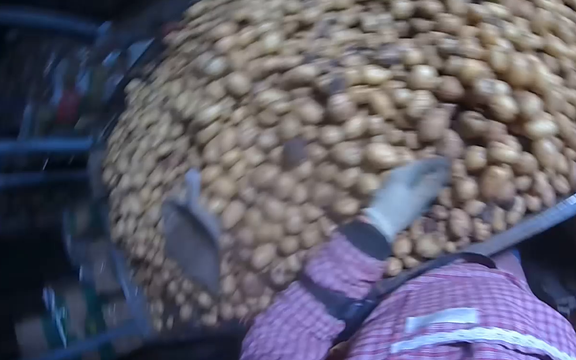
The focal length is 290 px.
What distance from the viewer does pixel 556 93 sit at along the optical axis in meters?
0.34

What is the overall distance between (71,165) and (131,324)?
1649 mm

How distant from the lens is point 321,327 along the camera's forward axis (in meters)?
0.35

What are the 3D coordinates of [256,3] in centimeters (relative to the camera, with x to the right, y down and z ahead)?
(-8.7, -41.3, 59.5)

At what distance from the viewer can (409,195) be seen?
36.9 cm

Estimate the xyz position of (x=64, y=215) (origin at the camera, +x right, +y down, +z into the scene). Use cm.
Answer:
(-164.7, 21.2, 166.5)

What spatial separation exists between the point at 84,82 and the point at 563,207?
9.363ft

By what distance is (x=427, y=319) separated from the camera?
221mm

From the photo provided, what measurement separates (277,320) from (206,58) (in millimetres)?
601

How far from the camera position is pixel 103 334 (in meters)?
1.17

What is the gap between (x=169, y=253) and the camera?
726 mm

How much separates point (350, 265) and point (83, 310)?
4.841 ft

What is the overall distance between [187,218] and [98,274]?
95.0 cm

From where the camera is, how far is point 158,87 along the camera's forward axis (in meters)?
0.87

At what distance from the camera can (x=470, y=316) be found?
7.76 inches

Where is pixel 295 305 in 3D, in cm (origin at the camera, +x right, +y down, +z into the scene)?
(0.7, 16.4, 36.3)

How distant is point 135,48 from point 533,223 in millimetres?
2690

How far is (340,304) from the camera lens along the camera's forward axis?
0.39 m
